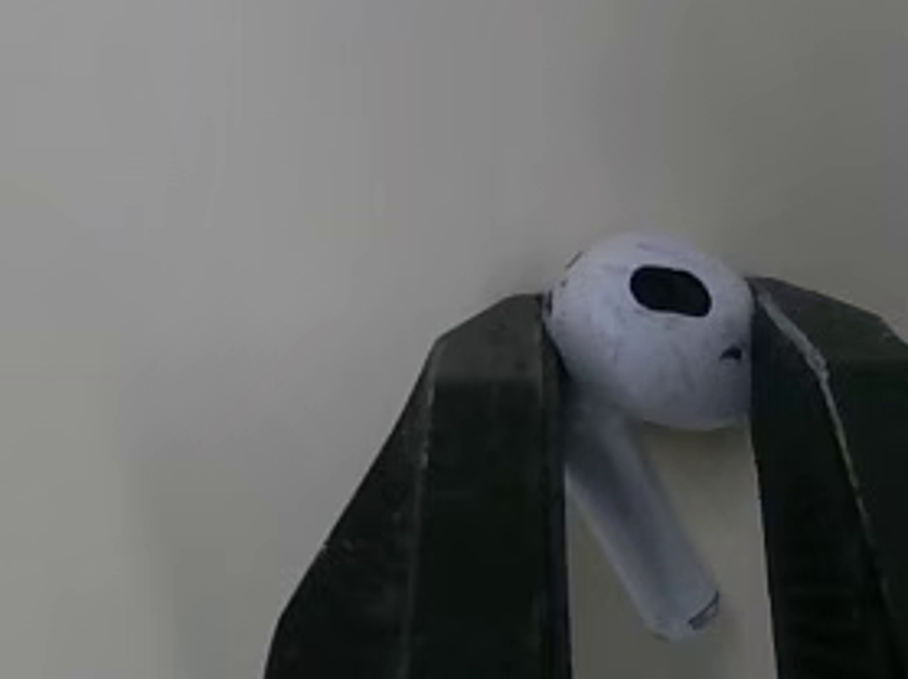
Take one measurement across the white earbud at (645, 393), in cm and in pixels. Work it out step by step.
Actual size ≈ 2.9 cm
Edge pixels: (637, 607), (652, 235)
Size in the image = sqrt((652 - 637)^2 + (607 - 235)^2) = 372 px
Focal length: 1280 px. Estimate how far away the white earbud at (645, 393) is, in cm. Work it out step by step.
Distance = focal length * actual size / size in the image = 1280 * 2.9 / 372 = 10.0 cm
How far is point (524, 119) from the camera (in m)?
0.104
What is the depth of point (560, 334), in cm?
9.1
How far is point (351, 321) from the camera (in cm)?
10.4
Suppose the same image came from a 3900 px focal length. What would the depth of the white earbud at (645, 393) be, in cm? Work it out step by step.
Distance = focal length * actual size / size in the image = 3900 * 2.9 / 372 = 30.4 cm
